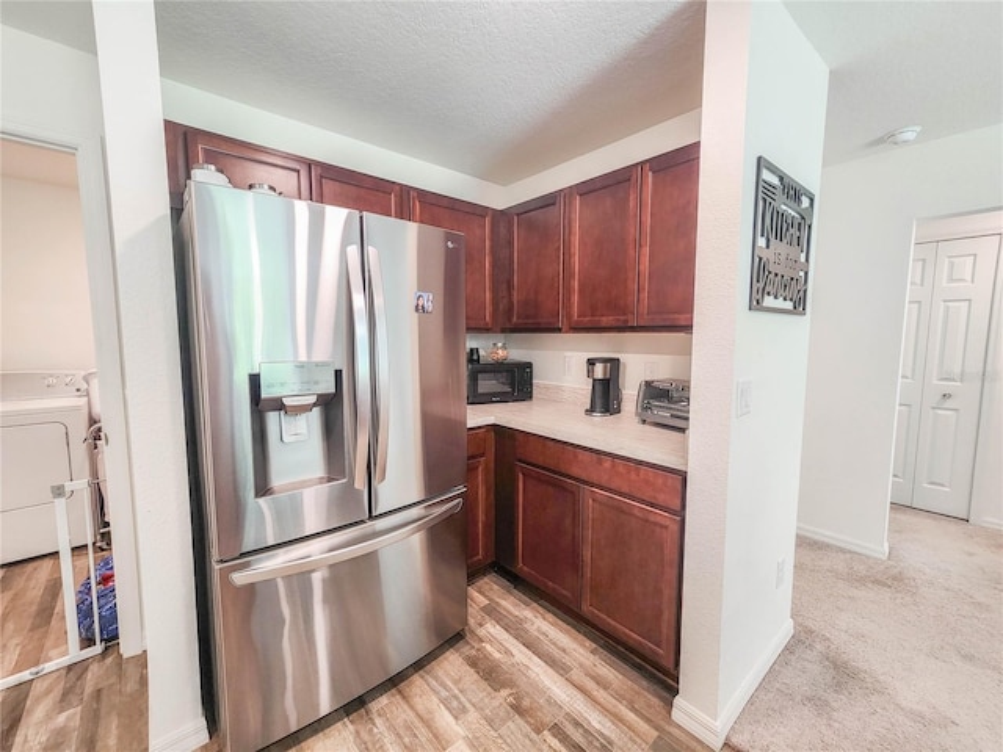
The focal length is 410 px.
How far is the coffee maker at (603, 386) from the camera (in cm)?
214.6
